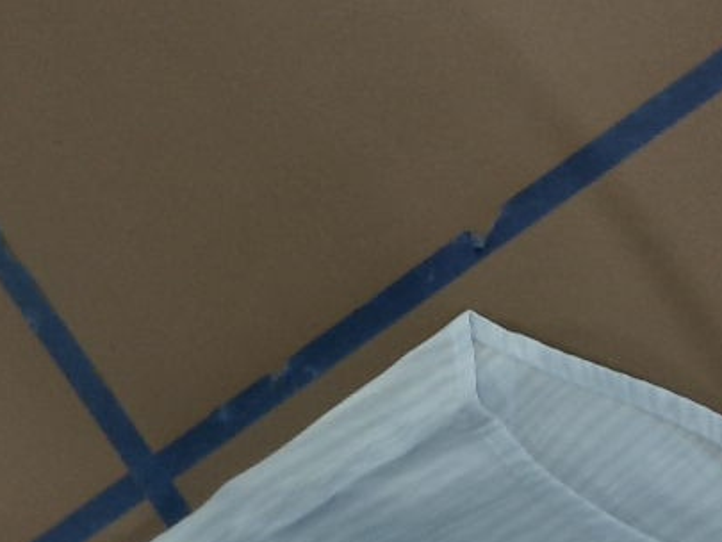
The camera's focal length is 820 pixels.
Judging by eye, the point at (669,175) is 22 centimetres from the camera.
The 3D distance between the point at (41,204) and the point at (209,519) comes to 11 centimetres.
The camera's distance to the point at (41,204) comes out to 26 centimetres.
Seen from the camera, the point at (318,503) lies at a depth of 25 centimetres.
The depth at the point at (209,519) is 26 centimetres.
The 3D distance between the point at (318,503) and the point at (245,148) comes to 11 centimetres.
